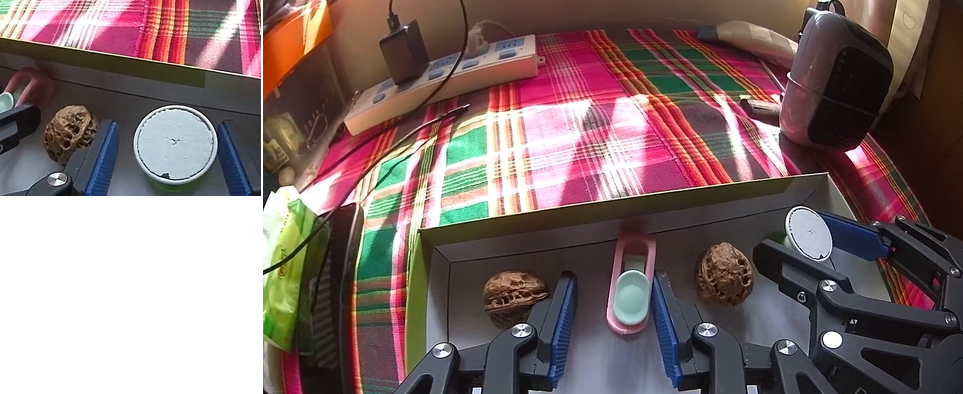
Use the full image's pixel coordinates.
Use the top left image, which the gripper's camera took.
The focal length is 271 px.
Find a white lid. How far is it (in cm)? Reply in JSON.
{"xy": [175, 145], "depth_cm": 10.3}
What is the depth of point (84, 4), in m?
0.21
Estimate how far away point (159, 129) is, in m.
0.11
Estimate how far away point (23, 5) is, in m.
0.21
